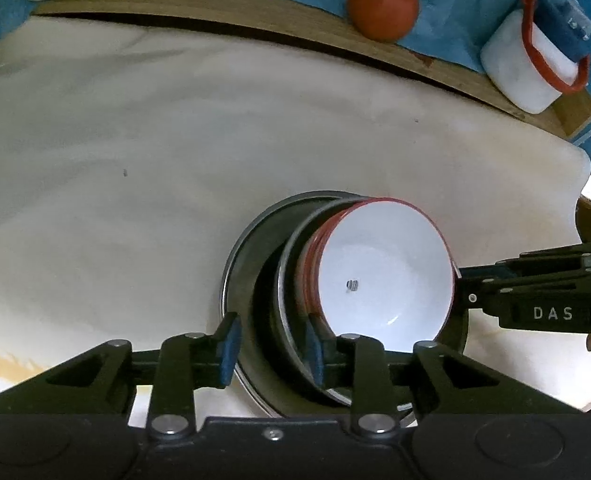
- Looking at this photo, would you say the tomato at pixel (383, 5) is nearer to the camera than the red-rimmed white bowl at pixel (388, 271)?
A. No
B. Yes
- A. No
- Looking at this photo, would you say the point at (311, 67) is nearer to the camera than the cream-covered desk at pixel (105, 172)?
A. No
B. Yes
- A. No
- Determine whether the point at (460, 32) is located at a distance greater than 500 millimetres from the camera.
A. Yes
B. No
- B. No
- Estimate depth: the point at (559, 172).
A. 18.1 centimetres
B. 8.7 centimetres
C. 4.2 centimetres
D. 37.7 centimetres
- D. 37.7 centimetres
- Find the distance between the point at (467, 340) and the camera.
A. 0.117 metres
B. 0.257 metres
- B. 0.257 metres
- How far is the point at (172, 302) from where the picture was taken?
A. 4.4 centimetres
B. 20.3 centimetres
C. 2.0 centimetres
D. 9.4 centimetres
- B. 20.3 centimetres
